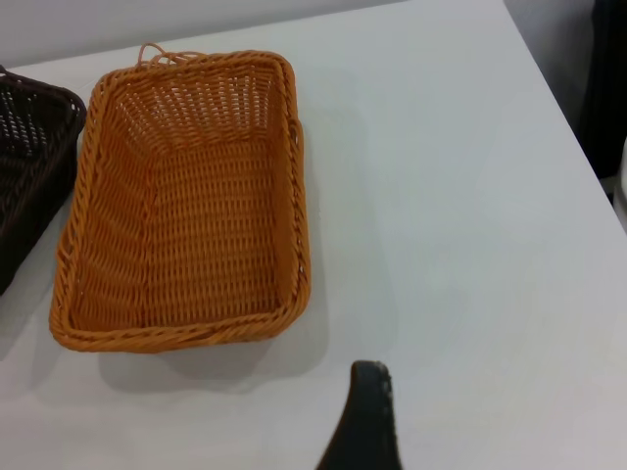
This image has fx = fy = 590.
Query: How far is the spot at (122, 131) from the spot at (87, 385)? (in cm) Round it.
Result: approx. 25 centimetres
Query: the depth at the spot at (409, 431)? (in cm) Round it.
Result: approx. 46 centimetres
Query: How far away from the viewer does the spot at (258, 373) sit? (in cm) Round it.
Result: approx. 50 centimetres
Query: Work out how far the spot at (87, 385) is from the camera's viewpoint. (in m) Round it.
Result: approx. 0.51 metres
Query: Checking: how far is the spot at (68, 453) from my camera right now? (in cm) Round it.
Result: approx. 48 centimetres
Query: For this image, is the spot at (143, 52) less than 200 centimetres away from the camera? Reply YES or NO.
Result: YES
